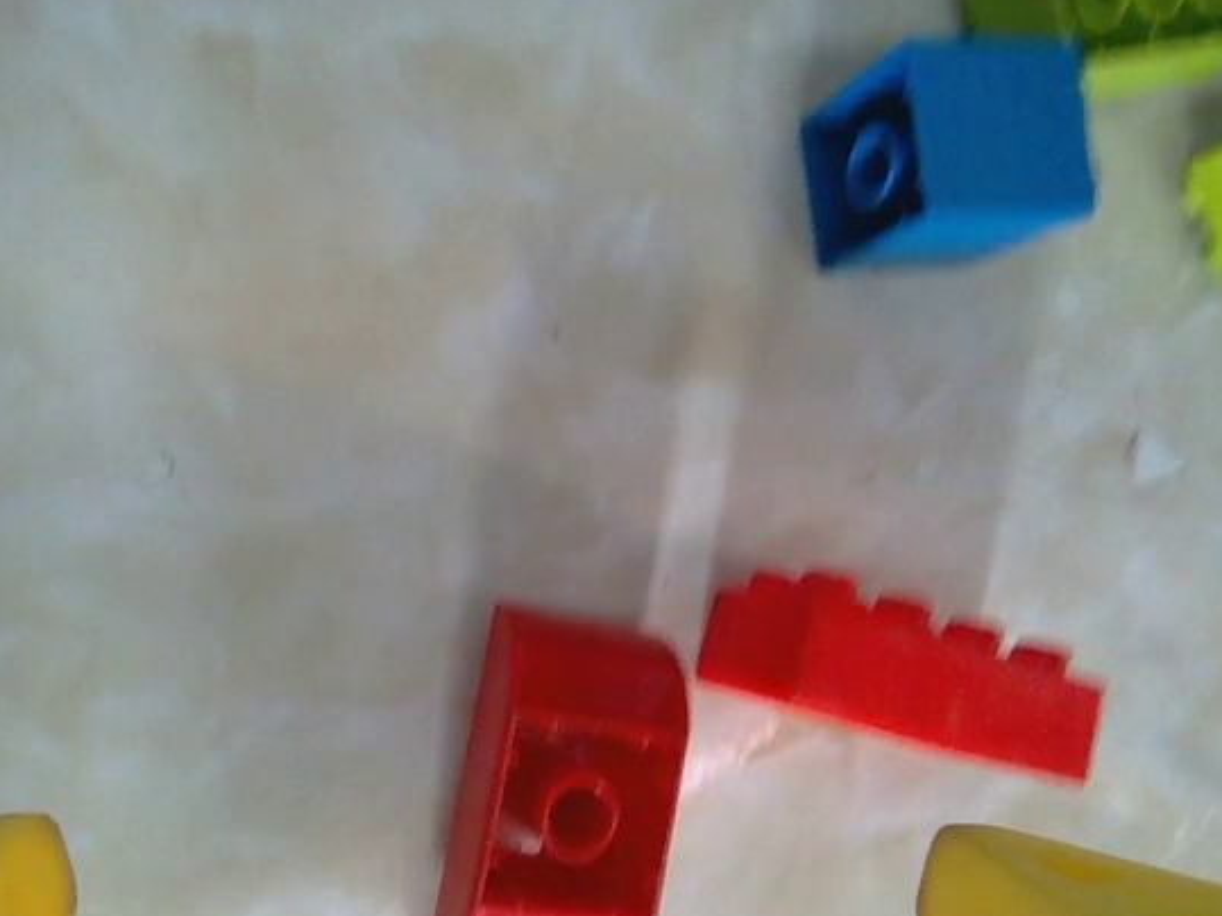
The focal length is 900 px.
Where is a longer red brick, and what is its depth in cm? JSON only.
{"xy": [901, 676], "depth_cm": 14.8}
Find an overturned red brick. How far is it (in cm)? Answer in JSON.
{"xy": [561, 799], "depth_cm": 14.6}
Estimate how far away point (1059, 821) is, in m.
0.195
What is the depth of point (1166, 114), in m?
0.210
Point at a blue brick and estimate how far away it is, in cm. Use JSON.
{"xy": [946, 153], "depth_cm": 15.4}
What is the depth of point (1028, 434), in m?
0.196
